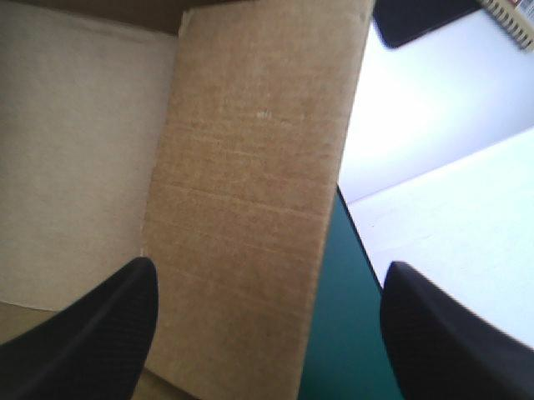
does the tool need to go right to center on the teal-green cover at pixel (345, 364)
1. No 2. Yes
2
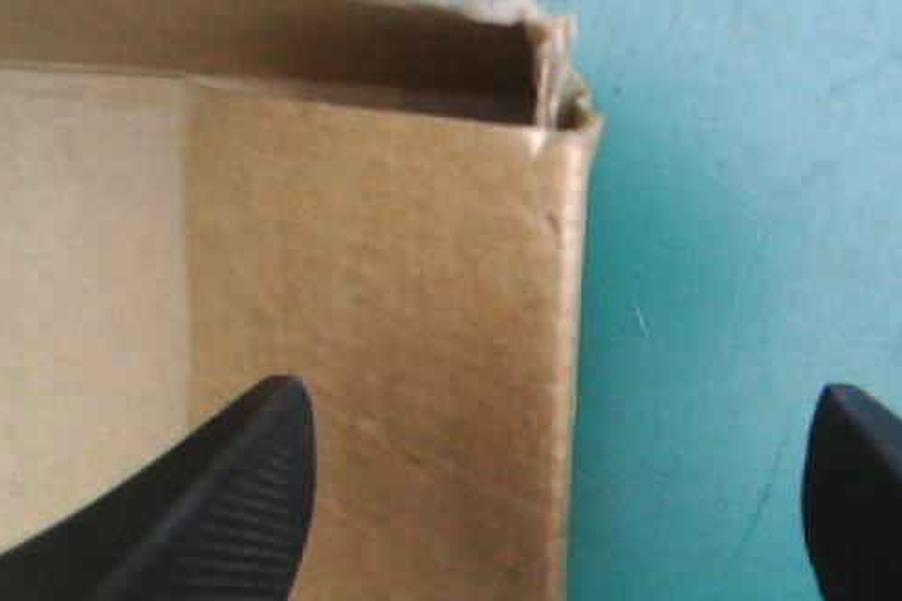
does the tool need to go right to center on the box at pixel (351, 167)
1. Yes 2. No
2
